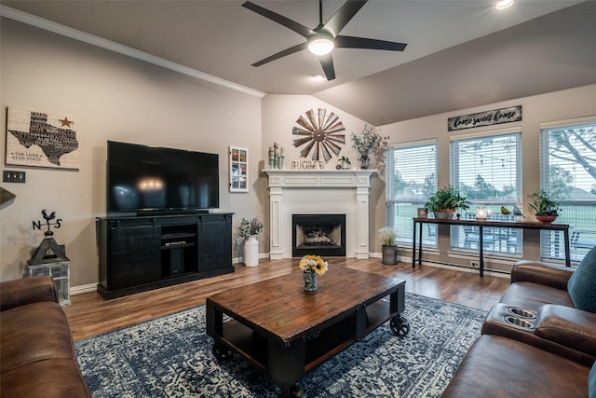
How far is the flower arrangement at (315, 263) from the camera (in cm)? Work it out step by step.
Opposite edges: (300, 260), (328, 268)
Physical size ≈ 22.3 cm
Apparent size = √((328 − 300)² + (268 − 260)²) = 29 px
Focal length ≈ 270 px
Distance = focal length × physical size / apparent size = 270 × 22.3 / 29 = 207.6 cm
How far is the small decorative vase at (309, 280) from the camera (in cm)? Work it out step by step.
Opposite edges: (310, 269), (310, 292)
Physical size ≈ 17.3 cm
Apparent size = 292 − 269 = 23 px
Distance = focal length × physical size / apparent size = 270 × 17.3 / 23 = 203.1 cm
